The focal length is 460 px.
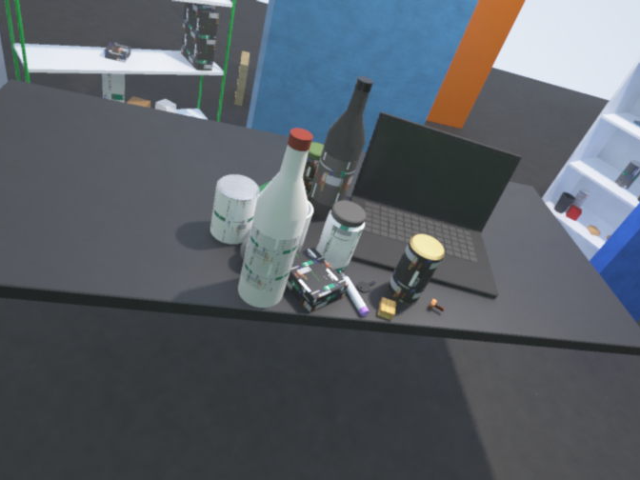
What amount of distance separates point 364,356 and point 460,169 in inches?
32.52

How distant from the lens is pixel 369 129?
1935mm

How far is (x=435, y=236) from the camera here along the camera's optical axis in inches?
40.24

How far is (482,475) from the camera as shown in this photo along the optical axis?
1360 mm

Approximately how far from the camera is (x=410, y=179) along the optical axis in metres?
1.032

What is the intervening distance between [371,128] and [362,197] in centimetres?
95.5

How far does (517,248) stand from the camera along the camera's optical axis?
110.1 centimetres

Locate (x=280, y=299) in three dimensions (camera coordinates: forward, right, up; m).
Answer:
(0.772, -0.066, -0.100)

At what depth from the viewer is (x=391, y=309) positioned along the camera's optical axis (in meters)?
0.804

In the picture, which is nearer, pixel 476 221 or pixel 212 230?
pixel 212 230

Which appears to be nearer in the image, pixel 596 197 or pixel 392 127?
pixel 392 127

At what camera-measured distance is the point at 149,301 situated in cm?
71.1

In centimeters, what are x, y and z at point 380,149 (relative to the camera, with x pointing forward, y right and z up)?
(100.1, 13.5, 20.1)

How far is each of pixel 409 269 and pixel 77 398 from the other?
3.241 ft

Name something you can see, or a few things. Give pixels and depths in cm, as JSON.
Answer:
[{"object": "box", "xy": [314, 281], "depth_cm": 77.6}, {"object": "can", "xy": [415, 269], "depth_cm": 79.1}, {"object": "marker", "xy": [355, 296], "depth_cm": 80.7}, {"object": "bottle", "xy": [340, 153], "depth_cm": 87.4}]

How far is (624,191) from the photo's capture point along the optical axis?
202.5 centimetres

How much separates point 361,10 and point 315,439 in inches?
56.66

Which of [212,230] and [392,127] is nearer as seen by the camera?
[212,230]
